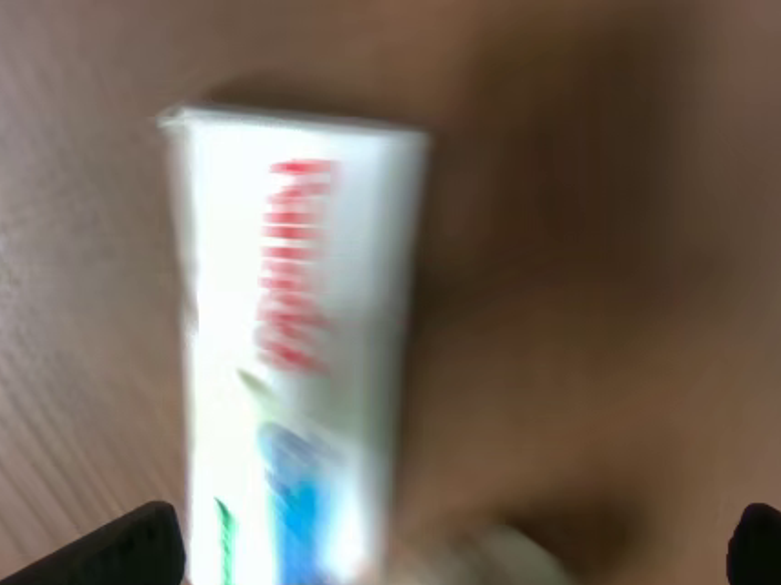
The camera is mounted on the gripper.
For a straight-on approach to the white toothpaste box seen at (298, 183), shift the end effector 3.3 cm to the left and 4.4 cm up.
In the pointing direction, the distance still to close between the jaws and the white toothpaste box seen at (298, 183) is 6.0 cm.
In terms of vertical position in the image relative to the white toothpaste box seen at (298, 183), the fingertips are further down.
